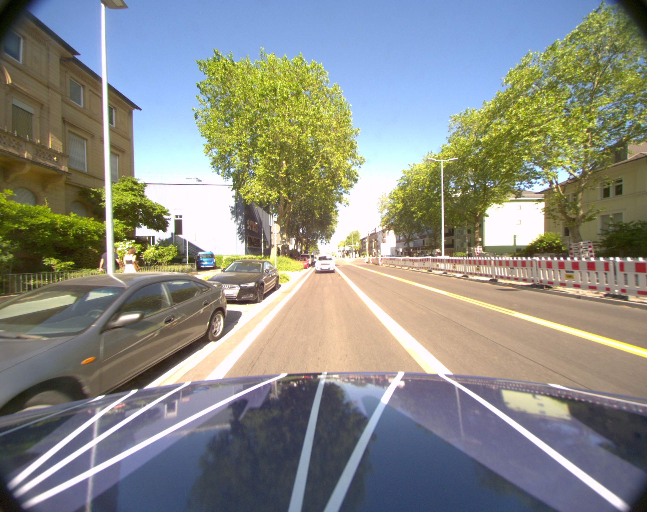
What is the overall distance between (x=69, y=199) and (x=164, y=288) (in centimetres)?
1462

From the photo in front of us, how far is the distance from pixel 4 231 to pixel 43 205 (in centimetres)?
421

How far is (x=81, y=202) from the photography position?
1277 centimetres

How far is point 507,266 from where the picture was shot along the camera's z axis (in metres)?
9.64

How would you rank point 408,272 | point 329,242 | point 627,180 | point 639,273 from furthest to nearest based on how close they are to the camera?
point 329,242
point 627,180
point 408,272
point 639,273

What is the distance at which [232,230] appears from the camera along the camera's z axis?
113 feet

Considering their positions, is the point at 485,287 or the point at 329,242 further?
the point at 329,242

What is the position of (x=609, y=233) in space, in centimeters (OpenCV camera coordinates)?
(2585, -231, 2065)

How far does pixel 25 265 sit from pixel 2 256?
3.06m

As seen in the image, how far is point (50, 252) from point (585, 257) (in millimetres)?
33873

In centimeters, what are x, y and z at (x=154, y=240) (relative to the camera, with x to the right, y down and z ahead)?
(-2485, -265, 3325)

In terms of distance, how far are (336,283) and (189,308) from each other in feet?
33.7

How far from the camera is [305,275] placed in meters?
19.4

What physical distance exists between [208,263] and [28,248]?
13.0 m

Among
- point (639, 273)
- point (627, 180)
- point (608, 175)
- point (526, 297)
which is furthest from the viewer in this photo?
point (608, 175)

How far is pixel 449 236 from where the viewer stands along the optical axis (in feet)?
181

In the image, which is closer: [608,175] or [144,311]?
[144,311]

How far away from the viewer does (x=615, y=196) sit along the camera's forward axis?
23.0 m

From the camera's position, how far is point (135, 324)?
323cm

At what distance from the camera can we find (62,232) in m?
9.23

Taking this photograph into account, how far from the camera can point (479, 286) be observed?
34.5ft

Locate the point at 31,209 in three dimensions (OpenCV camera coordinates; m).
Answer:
(-11.50, -1.91, 8.92)

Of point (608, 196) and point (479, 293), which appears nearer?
point (479, 293)
